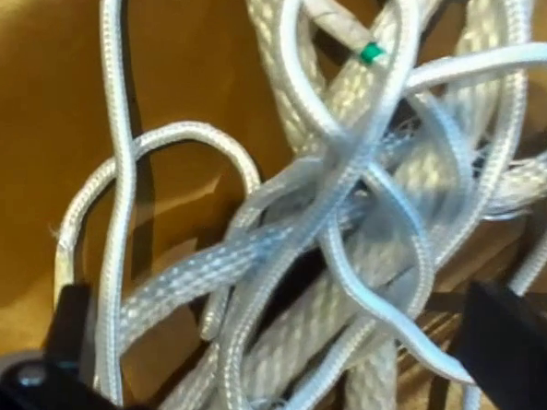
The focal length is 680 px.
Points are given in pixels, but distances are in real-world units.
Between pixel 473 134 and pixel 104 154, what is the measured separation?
11.9 cm

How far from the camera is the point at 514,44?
0.703ft

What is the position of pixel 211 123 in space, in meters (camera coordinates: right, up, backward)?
(-0.021, 0.028, -0.233)

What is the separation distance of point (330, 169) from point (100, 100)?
83mm

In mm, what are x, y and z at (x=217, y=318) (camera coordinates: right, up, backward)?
(-19, -38, -227)

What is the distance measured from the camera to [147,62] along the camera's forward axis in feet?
0.752

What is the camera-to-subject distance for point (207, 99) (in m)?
0.232

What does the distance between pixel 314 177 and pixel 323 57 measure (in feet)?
0.135

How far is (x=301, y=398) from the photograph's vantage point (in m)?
0.221

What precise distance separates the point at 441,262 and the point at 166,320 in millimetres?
93

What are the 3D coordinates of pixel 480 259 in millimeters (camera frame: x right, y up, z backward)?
(68, -19, -243)

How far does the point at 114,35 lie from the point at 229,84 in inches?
1.64

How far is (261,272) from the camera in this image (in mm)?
216

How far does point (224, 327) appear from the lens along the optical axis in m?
0.222

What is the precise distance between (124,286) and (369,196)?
89 mm

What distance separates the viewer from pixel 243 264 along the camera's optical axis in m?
0.216

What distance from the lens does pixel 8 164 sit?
0.229 metres

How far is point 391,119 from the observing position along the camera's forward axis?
0.730 feet
